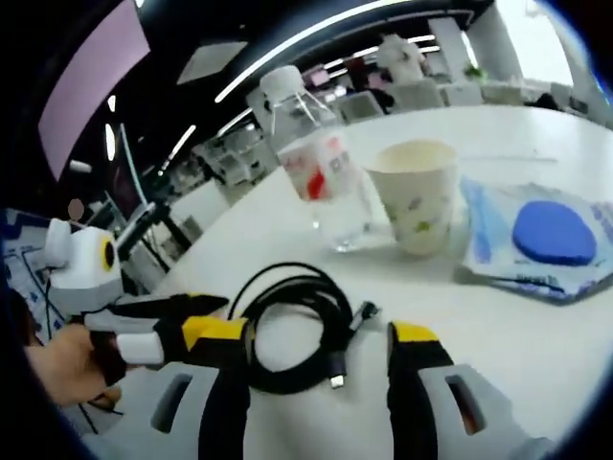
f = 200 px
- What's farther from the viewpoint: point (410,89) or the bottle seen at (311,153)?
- Point (410,89).
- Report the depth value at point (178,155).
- 408.0 cm.
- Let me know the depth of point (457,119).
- 42.2 cm.
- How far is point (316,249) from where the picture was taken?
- 22.6 cm.
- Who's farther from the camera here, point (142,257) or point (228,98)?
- Point (228,98).
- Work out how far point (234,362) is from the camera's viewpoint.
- 6.9 cm.
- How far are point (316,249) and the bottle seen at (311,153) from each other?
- 11.4 cm.
